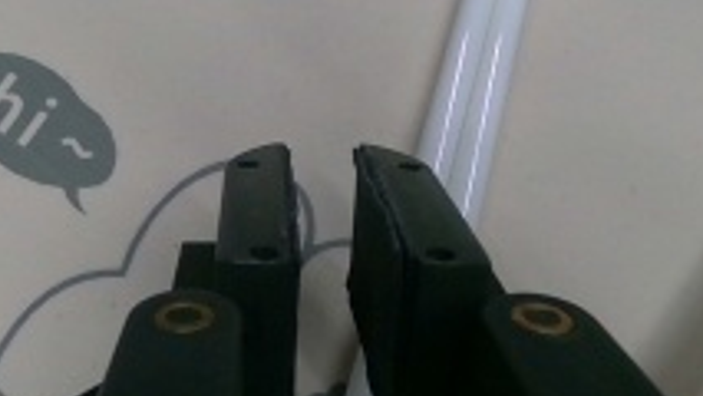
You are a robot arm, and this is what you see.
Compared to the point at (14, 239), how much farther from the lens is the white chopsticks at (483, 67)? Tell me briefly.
0.9 inches.

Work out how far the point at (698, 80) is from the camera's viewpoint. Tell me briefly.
Roughly 5.7 inches from the viewpoint.

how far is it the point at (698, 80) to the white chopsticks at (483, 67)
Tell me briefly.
Roughly 1.7 inches in a straight line.

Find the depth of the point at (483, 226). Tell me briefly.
I'd estimate 5.1 inches.

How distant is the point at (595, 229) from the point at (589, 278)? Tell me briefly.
Estimated: 0.4 inches.

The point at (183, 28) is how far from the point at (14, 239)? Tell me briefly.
approx 1.9 inches

